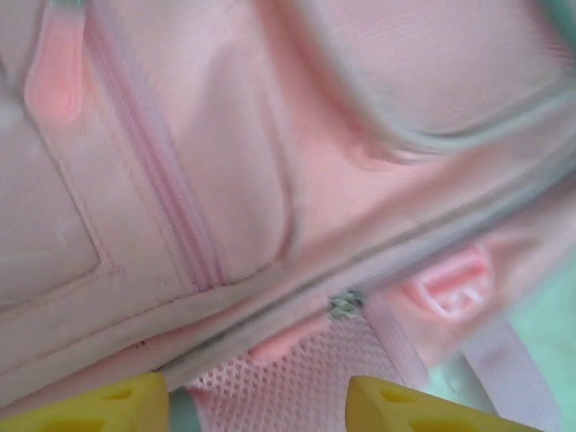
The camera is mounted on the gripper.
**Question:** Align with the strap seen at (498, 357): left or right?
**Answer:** Right.

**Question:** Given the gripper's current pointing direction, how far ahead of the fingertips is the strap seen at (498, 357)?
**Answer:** 8.8 cm.

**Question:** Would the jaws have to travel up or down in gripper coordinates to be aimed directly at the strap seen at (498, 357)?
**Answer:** Down.

